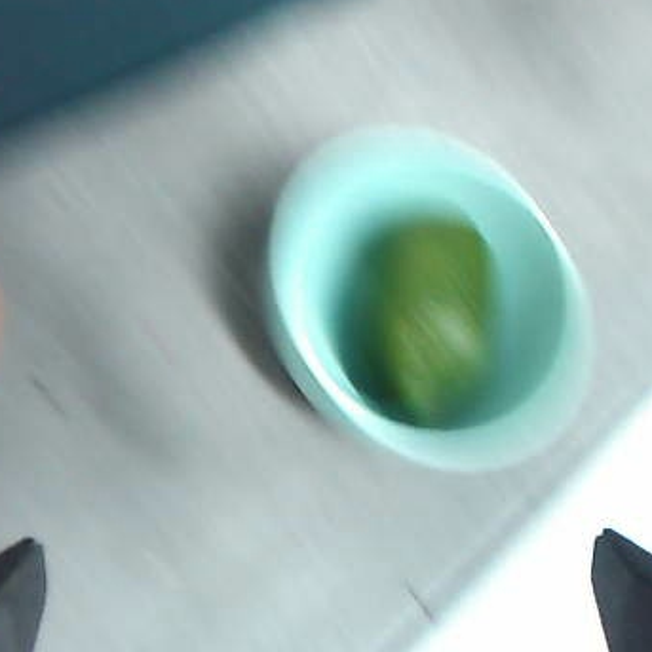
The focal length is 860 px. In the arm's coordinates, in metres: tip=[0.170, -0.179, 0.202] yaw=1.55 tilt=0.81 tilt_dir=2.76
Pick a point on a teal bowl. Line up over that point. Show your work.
Teal bowl: at (377, 179)
Going straight down, the gripper lands at: (135, 640)
Gap right in the image: about 0.075 m
Gap up in the image: about 0.168 m
Image right, in the arm's axes = (cos(yaw), sin(yaw)) = (cos(1.55), sin(1.55)) = (0.021, 1.000)
Image up, in the arm's axes = (-sin(yaw), cos(yaw)) = (-1.000, 0.021)
Move = gap right * image right + gap up * image up = 0.075 * (0.021, 1.000) + 0.168 * (-1.000, 0.021) = (-0.166, 0.079) m
Goal = tip + move = (0.170, -0.179) + (-0.166, 0.079) = (0.004, -0.100) m
Distance to move = sqrt((-0.166)^2 + 0.079^2) = 0.184 m
Lined up before the move (within 0.02 m)? 0.184 >= 0.02, so no
